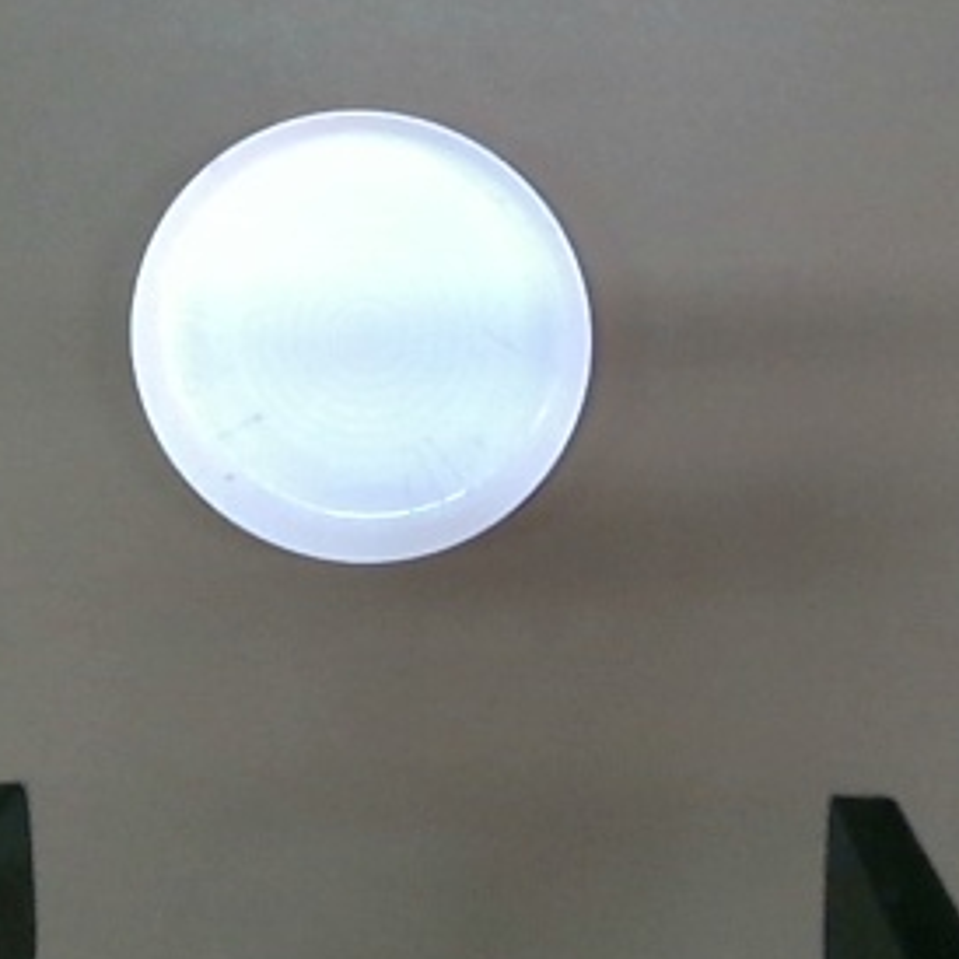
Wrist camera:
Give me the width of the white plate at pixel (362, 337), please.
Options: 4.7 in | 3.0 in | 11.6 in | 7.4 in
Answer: 7.4 in
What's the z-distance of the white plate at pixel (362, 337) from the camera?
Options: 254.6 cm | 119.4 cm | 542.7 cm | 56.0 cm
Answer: 56.0 cm
